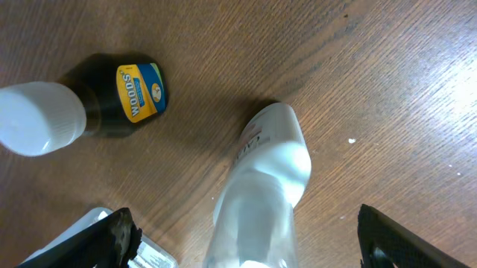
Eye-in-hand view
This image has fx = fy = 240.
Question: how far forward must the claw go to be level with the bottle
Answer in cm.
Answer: 0.5 cm in the pointing direction.

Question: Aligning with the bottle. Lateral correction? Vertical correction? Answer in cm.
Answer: 1.0 cm to the right and 0.9 cm up, roughly.

